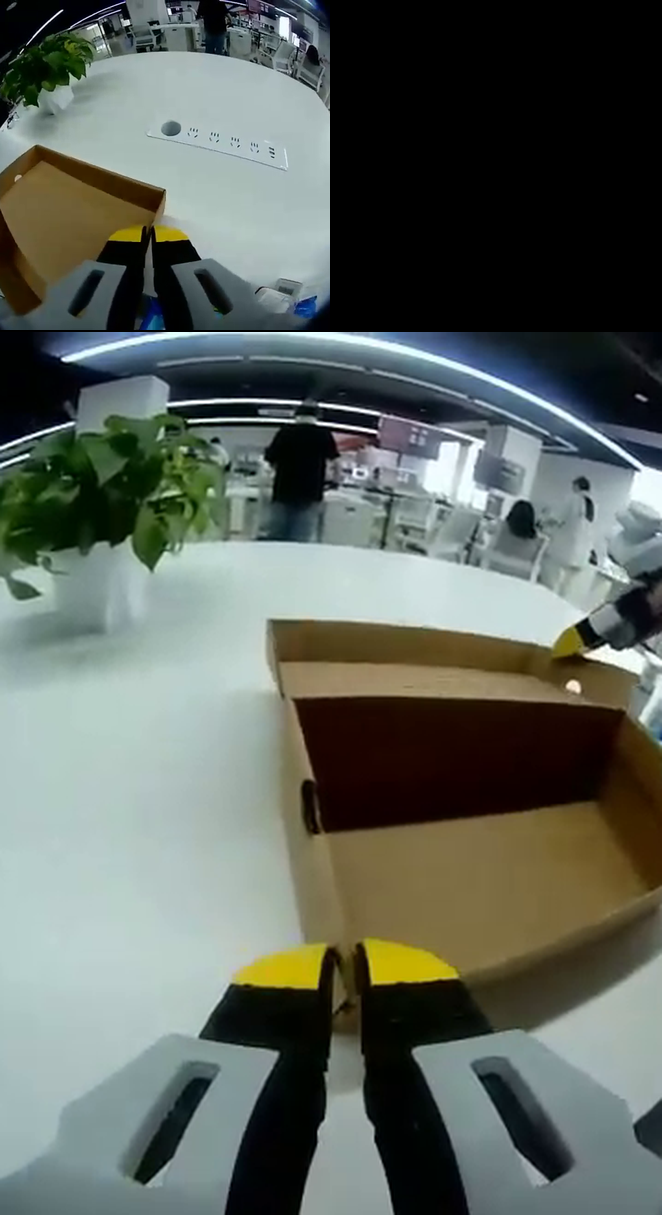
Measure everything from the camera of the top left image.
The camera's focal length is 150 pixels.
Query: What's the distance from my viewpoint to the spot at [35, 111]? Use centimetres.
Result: Somewhere near 50.2 centimetres.
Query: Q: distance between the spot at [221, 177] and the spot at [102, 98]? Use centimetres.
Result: It comes to 41.1 centimetres.
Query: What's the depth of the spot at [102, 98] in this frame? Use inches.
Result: I'd say 15.7 inches.
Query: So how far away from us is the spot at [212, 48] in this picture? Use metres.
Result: The camera is 1.719 metres from the spot at [212, 48].
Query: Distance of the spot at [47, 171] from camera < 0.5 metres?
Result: yes
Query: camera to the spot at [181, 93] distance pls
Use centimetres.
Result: Somewhere near 35.2 centimetres.
